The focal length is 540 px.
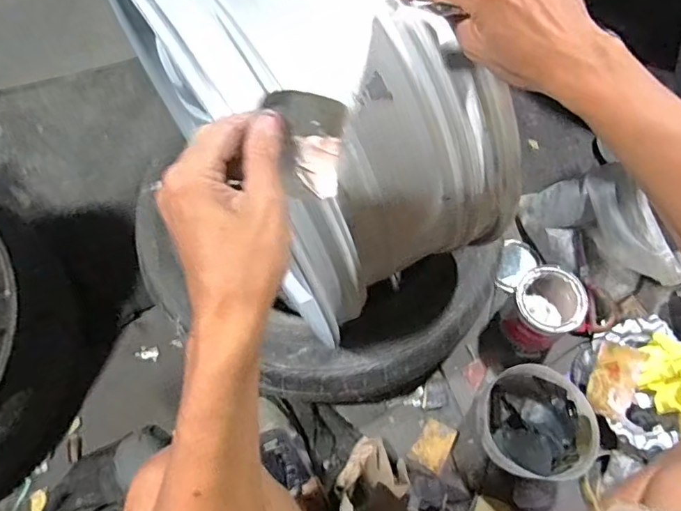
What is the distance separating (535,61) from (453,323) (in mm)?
418

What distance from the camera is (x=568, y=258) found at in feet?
2.884

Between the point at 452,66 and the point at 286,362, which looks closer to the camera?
the point at 452,66

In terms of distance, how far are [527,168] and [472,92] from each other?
61.6cm

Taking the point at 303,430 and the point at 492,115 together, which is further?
the point at 303,430

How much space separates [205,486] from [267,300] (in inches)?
4.05

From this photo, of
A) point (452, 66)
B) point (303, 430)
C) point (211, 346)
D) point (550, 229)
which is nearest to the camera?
point (211, 346)

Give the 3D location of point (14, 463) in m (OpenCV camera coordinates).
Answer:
(-0.455, 0.295, 0.792)

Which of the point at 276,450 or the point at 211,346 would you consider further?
the point at 276,450

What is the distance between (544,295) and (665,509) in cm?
34.5

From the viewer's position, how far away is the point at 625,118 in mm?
355

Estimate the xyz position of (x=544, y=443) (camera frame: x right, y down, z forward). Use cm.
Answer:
(29.4, 26.9, 74.1)

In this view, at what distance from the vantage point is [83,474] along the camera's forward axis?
0.821m

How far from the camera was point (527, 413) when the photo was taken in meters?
0.779

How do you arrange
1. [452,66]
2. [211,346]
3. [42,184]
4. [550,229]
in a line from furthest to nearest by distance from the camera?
[42,184], [550,229], [452,66], [211,346]

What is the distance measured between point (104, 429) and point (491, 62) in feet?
2.514

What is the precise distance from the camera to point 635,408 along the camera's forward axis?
792 millimetres

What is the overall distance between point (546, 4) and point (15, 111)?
1.040 meters

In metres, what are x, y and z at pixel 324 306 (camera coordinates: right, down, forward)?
(-0.012, 0.046, 0.483)

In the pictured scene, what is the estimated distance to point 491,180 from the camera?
53.6 centimetres

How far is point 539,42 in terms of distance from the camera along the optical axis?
368mm

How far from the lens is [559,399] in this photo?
785mm

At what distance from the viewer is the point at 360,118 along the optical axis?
46.7cm
